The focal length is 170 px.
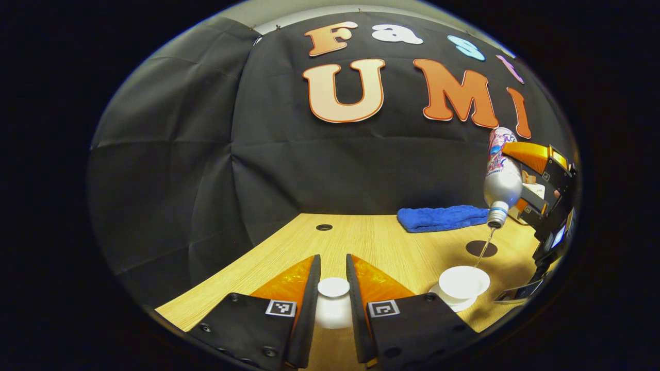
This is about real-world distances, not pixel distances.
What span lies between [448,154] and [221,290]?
0.777 metres

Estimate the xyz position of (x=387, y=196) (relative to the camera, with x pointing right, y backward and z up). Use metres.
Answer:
(0.215, -0.600, -0.028)

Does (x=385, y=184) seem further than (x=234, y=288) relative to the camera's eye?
Yes

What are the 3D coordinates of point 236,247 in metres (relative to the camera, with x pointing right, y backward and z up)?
(-0.404, -0.582, -0.282)

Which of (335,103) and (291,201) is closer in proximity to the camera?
(335,103)

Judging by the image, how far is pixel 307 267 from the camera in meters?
0.115

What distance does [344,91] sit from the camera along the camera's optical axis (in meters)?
0.503

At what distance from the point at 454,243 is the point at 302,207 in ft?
1.894

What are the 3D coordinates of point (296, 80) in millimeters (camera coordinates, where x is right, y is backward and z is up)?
(-140, -519, 501)

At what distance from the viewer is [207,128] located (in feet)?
1.410

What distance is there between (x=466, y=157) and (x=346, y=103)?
0.514 meters

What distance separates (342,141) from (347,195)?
9.06 inches

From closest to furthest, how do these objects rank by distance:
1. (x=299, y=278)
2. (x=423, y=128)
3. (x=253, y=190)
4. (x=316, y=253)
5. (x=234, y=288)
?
(x=299, y=278)
(x=234, y=288)
(x=316, y=253)
(x=423, y=128)
(x=253, y=190)

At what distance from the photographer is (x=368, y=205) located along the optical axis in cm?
63.1

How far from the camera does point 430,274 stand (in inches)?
9.55

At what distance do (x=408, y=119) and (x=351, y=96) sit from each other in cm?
22.0

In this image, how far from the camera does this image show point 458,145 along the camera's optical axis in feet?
1.503

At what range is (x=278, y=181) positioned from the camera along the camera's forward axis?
63.7 centimetres

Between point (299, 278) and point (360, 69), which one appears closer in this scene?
point (299, 278)

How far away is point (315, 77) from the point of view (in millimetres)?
503

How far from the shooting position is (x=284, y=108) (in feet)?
1.833

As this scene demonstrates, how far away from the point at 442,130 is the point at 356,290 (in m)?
0.625

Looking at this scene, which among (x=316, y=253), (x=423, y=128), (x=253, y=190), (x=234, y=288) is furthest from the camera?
(x=253, y=190)
